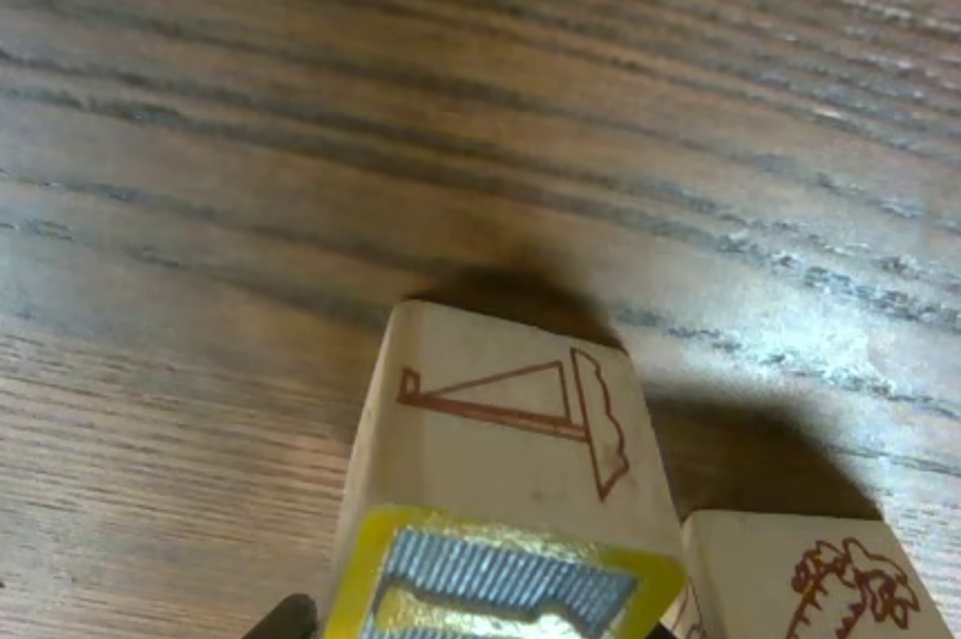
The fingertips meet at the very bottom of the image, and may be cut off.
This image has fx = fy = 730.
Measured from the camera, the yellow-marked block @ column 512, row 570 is 0.07 metres away.
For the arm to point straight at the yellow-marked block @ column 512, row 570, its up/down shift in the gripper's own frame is 0.03 metres up.
